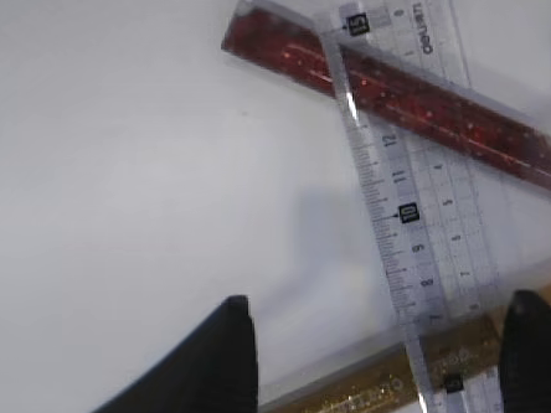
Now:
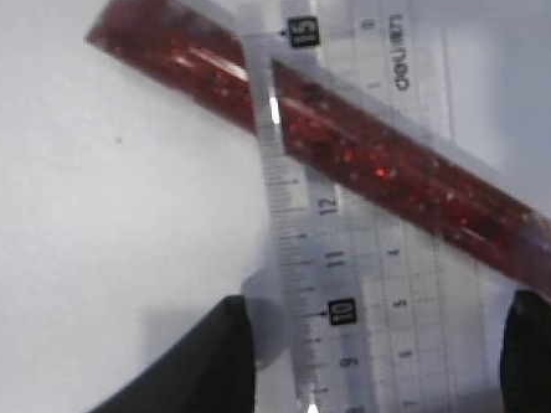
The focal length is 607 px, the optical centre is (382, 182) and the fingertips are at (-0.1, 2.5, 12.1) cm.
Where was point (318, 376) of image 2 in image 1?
[398, 260]
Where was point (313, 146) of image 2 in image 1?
[374, 102]
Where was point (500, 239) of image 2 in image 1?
[510, 152]
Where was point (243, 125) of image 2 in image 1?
[325, 93]
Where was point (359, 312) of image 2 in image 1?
[420, 211]
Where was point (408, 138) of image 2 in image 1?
[437, 88]
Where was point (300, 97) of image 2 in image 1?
[361, 69]
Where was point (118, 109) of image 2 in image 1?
[241, 94]
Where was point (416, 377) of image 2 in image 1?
[466, 254]
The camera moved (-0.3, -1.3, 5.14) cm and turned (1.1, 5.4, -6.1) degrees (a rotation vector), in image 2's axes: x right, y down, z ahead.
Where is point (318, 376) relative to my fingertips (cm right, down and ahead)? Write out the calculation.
Match in image 1: (398, 260)
Lens distortion: small
With the camera's turn undone = (398, 260) rotated by (-1.1, -5.4, 6.1) degrees = (332, 270)
Parallax in y = 270 − 376 = -106 px
Pixels from centre = 270 − 182 = 88 px
Depth = (focal length × move down − pixels from centre × move ahead) / parallax = (607 × (-1.3) − 88 × 5.14) / (-106) = (-789.1 − 452.32) / (-106) = -1241.42 / (-106) = 11.7 cm
Right of the camera = (x − centre x) × depth / focal length = (318 − 382) × 11.7 / 607 = -1.2 cm
Down from the camera = (y − centre y) × depth / focal length = (376 − 182) × 11.7 / 607 = 3.7 cm
From the fingertips = (right, down, depth) − fingertips = (-1.2, 3.7, 11.7) − (-0.1, 2.5, 12.1) = (-1.1, 1.2, -0.4) cm
Between the fingers? yes
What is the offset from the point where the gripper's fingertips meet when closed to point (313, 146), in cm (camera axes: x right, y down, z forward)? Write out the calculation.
Match in image 1: (374, 102)
Lens distortion: small
With the camera's turn undone = (374, 102) rotated by (-1.1, -5.4, 6.1) degrees = (325, 110)
Parallax in y = 110 − 146 = -36 px
Pixels from centre = 110 − 182 = -72 px
Depth = (focal length × move down − pixels from centre × move ahead) / parallax = (607 × (-1.3) − (-72) × 5.14) / (-36) = (-789.1 − (-370.08)) / (-36) = -419.02 / (-36) = 11.6 cm
Right of the camera = (x − centre x) × depth / focal length = (313 − 382) × 11.6 / 607 = -1.3 cm
Down from the camera = (y − centre y) × depth / focal length = (146 − 182) × 11.6 / 607 = -0.7 cm
From the fingertips = (right, down, depth) − fingertips = (-1.3, -0.7, 11.6) − (-0.1, 2.5, 12.1) = (-1.2, -3.2, -0.5) cm
Between the fingers? no
